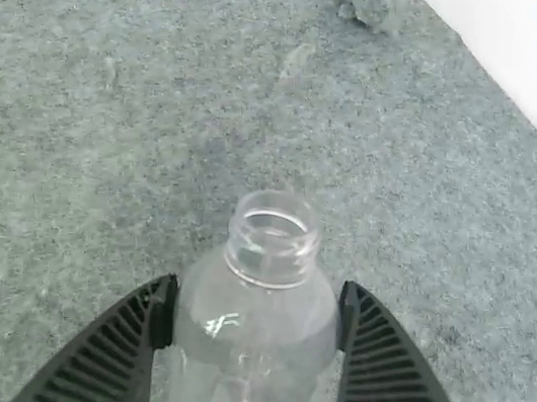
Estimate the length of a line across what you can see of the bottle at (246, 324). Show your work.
Actual span ~ 4.5 cm
Edge pixels: (176, 321), (337, 329)
Span in pixels = sqrt((337 - 176)**2 + (329 - 321)**2) = 161 px
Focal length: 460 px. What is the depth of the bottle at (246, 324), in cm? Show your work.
Distance from the camera = focal length * actual span / span in pixels = 460 * 4.5 / 161 = 12.9 cm
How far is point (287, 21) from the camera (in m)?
0.38
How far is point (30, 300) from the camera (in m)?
0.25
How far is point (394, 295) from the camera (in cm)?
30.5
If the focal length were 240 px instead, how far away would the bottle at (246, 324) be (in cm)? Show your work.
Distance from the camera = focal length * actual span / span in pixels = 240 * 4.5 / 161 = 6.7 cm
